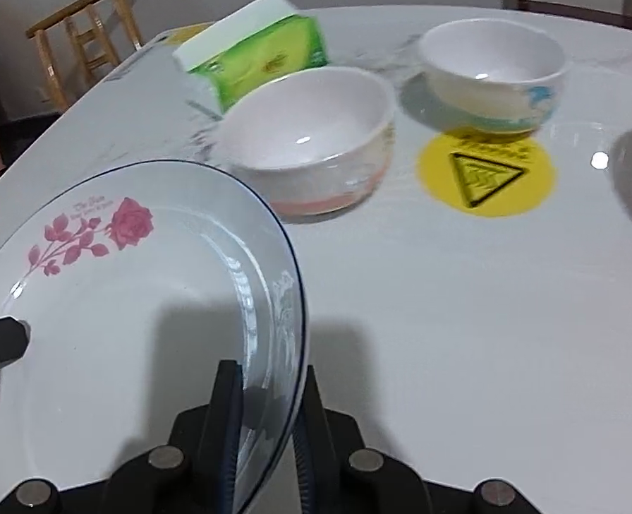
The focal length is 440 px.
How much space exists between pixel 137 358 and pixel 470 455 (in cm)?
15.1

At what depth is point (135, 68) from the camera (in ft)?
1.974

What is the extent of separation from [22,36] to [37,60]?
0.499 feet

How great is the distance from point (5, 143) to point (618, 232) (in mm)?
2986

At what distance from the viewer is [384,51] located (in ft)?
1.414

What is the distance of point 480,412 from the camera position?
186mm

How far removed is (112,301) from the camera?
0.167m

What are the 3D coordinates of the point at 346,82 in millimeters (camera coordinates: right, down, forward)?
(24, -124, 290)

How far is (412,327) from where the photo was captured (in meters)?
0.224

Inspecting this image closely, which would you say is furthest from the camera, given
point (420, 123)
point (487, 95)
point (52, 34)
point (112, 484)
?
point (52, 34)

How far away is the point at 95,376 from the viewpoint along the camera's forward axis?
14.9cm

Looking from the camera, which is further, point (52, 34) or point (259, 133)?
point (52, 34)

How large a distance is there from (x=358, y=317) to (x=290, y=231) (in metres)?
0.084

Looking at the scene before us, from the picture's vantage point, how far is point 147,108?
0.478 metres

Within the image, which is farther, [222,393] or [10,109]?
[10,109]

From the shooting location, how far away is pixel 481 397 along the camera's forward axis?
190 millimetres

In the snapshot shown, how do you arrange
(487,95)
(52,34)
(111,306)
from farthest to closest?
(52,34) > (487,95) > (111,306)

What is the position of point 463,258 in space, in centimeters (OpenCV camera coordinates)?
(8.6, 0.1, 24.3)

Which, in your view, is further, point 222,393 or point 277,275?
point 277,275

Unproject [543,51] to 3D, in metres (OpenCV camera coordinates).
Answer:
(0.185, -0.160, 0.281)

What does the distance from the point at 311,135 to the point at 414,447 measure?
0.232 metres

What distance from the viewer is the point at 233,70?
37.0 centimetres

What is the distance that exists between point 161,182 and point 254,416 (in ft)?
0.347
